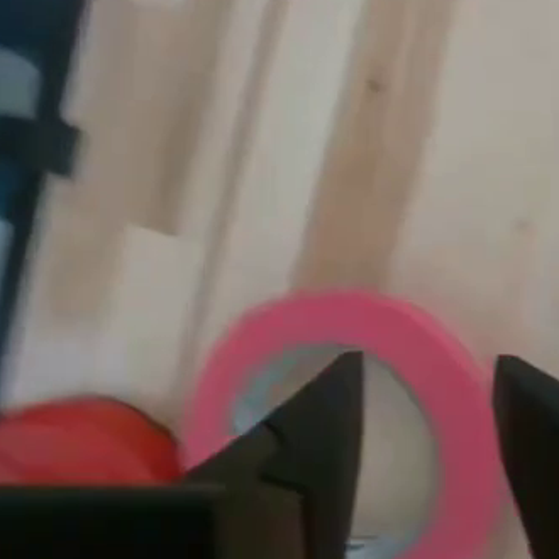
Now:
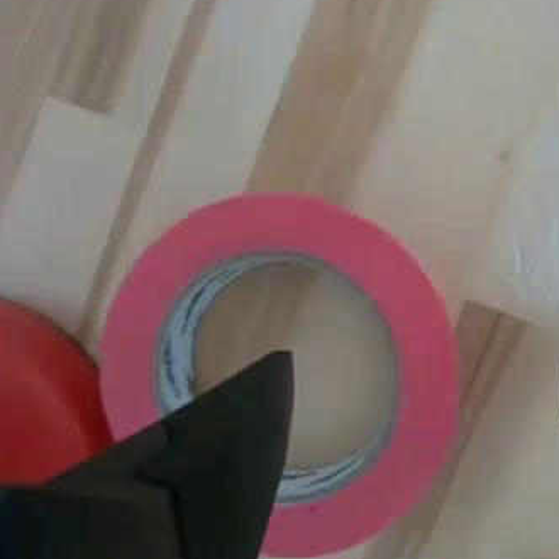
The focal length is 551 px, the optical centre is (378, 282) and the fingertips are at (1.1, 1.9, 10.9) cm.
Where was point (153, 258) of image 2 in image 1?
[220, 357]
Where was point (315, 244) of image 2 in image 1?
[356, 334]
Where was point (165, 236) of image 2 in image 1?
[229, 337]
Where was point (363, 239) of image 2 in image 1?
[392, 325]
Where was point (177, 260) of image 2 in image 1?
[236, 360]
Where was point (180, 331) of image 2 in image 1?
[245, 419]
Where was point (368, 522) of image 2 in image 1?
out of view
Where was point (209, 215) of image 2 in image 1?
[264, 315]
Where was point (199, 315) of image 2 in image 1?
[264, 403]
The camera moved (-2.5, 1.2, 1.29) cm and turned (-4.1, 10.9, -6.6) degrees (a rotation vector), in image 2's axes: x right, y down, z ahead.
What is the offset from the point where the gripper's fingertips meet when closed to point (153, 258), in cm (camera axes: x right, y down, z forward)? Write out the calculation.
In image 1: (220, 357)
Lens distortion: small
Corrected for the turn = (220, 357) rotated by (4.1, -10.9, 6.6) degrees = (94, 295)
Parallax in x = 94 - 153 = -59 px
Pixels from centre = 94 - 378 = -284 px
Depth = (focal length · move right - pixels from centre · move ahead) / parallax = (551 · (-2.5) - (-284) · 1.29) / (-59) = (-1377.5 - (-366.36)) / (-59) = -1011.14 / (-59) = 17.1 cm
Right of the camera = (x - centre x) · depth / focal length = (153 - 378) · 17.1 / 551 = -7.0 cm
Down from the camera = (y - centre y) · depth / focal length = (258 - 282) · 17.1 / 551 = -0.7 cm
Offset = (right, down, depth) - fingertips = (-7.0, -0.7, 17.1) - (1.1, 1.9, 10.9) = (-8.1, -2.6, 6.2) cm
Between the fingers? no
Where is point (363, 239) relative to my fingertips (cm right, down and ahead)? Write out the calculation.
In image 1: (392, 325)
Lens distortion: small
Corrected for the turn = (392, 325) rotated by (4.1, -10.9, 6.6) degrees = (284, 281)
Parallax in x = 284 - 363 = -79 px
Pixels from centre = 284 - 378 = -94 px
Depth = (focal length · move right - pixels from centre · move ahead) / parallax = (551 · (-2.5) - (-94) · 1.29) / (-79) = (-1377.5 - (-121.26)) / (-79) = -1256.24 / (-79) = 15.9 cm
Right of the camera = (x - centre x) · depth / focal length = (363 - 378) · 15.9 / 551 = -0.4 cm
Down from the camera = (y - centre y) · depth / focal length = (239 - 282) · 15.9 / 551 = -1.2 cm
Offset = (right, down, depth) - fingertips = (-0.4, -1.2, 15.9) - (1.1, 1.9, 10.9) = (-1.5, -3.1, 5.0) cm
Between the fingers? no
